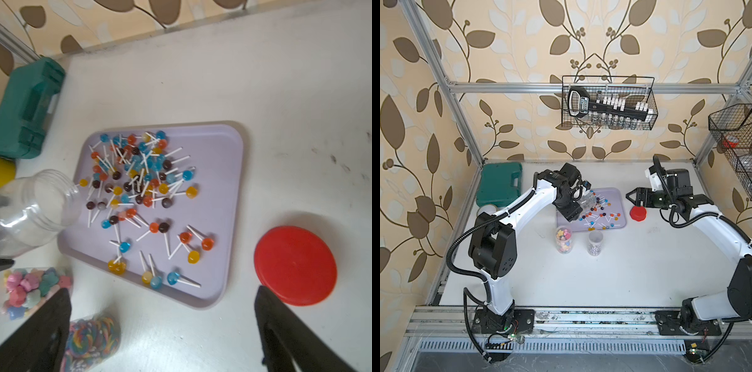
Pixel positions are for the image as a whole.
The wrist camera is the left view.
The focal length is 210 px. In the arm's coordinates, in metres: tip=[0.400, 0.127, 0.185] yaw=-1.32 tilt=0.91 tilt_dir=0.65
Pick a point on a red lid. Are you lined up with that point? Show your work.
Red lid: at (295, 265)
Spot straight below the gripper: (226, 279)
Error right in the picture ≈ 0.068 m
Error up in the picture ≈ 0.015 m
Picture right, in the arm's axes = (cos(yaw), sin(yaw)) = (cos(-1.32), sin(-1.32)) = (0.248, -0.969)
Picture up, in the arm's axes = (-sin(yaw), cos(yaw)) = (0.969, 0.248)
Move = error right × picture right + error up × picture up = 0.068 × (0.248, -0.969) + 0.015 × (0.969, 0.248) = (0.031, -0.062) m
Goal = tip + move = (0.400, 0.127) + (0.031, -0.062) = (0.431, 0.065) m
Distance to move = √(0.031² + (-0.062)²) = 0.069 m
Lined up (within 0.02 m)? 0.069 ≥ 0.02, so no
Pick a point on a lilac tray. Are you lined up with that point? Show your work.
Lilac tray: at (218, 162)
Spot straight below the gripper: (226, 279)
Error right in the picture ≈ 0.003 m
Error up in the picture ≈ 0.137 m
Picture right, in the arm's axes = (cos(yaw), sin(yaw)) = (cos(-1.32), sin(-1.32)) = (0.248, -0.969)
Picture up, in the arm's axes = (-sin(yaw), cos(yaw)) = (0.969, 0.248)
Move = error right × picture right + error up × picture up = 0.003 × (0.248, -0.969) + 0.137 × (0.969, 0.248) = (0.133, 0.031) m
Goal = tip + move = (0.400, 0.127) + (0.133, 0.031) = (0.533, 0.158) m
Distance to move = √(0.133² + 0.031²) = 0.137 m
Lined up (within 0.02 m)? 0.137 ≥ 0.02, so no
